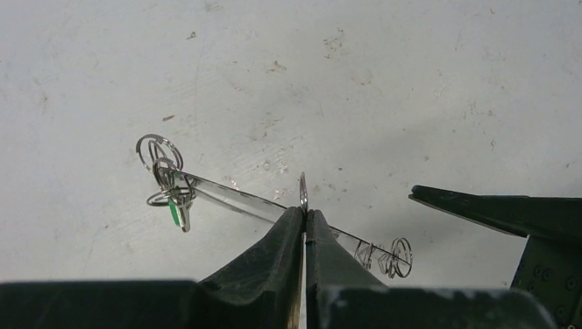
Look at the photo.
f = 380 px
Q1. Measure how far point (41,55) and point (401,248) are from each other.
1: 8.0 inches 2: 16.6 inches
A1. 2

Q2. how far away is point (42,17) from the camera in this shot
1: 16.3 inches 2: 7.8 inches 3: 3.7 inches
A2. 1

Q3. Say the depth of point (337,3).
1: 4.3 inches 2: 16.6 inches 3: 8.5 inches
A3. 2

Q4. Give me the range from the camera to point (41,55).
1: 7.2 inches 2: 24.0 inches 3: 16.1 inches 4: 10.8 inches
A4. 3

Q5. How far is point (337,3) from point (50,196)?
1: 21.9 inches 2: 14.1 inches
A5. 2

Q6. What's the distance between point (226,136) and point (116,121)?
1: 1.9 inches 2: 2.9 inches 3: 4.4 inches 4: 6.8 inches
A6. 3

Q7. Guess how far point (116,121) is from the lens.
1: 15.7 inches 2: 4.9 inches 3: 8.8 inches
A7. 1

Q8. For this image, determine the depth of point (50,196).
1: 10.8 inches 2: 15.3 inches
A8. 2

